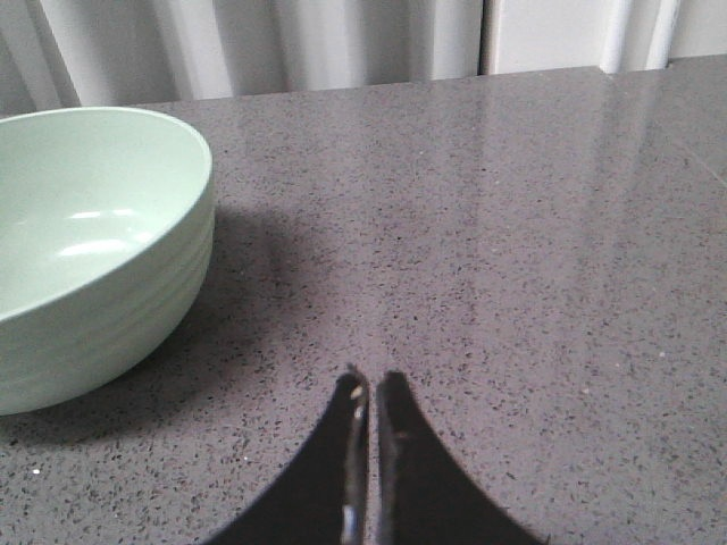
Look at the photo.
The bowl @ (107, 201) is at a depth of 36 cm.
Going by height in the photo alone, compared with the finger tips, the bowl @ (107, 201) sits higher.
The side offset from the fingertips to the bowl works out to 16 cm to the left.
